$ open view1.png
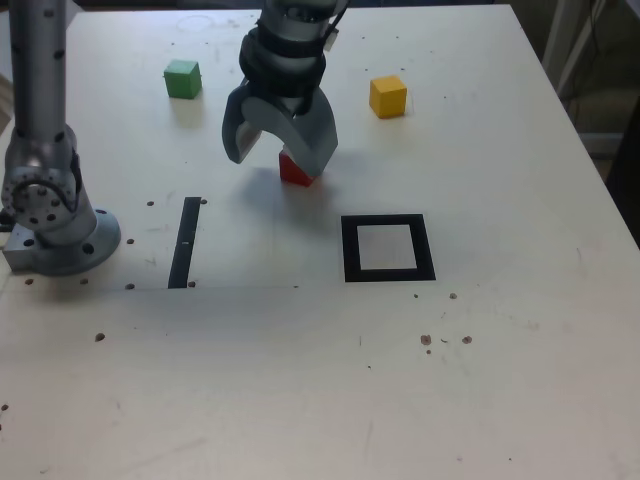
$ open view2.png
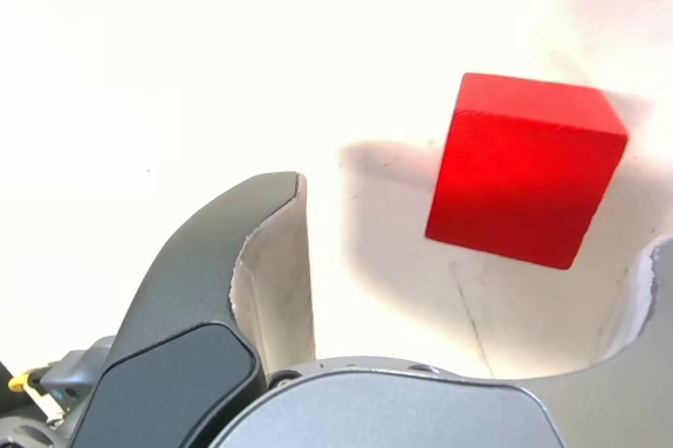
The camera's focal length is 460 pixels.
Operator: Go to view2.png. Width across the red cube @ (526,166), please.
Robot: 0.040 m
